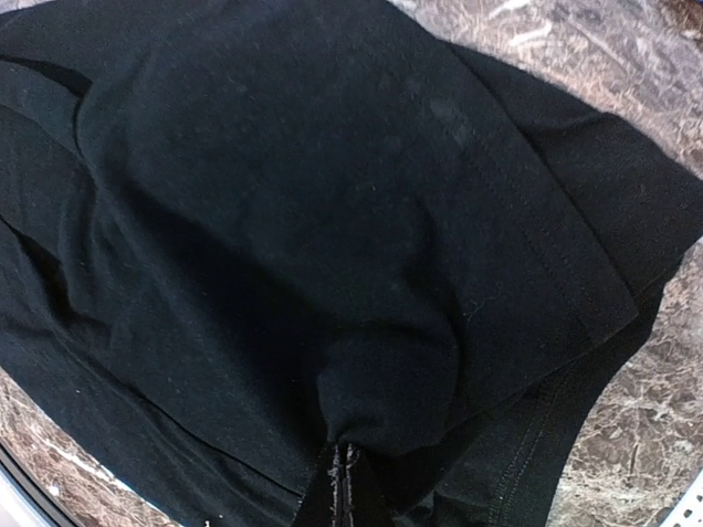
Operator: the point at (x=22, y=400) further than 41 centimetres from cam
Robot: No.
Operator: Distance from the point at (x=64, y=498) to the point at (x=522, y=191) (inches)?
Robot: 14.7 inches.
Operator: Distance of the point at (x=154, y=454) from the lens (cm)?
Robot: 16.9 centimetres.
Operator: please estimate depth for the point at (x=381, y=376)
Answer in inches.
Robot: 5.2 inches.
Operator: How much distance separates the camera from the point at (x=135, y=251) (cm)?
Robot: 15.4 centimetres.
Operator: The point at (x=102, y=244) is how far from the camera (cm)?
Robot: 16.7 centimetres.
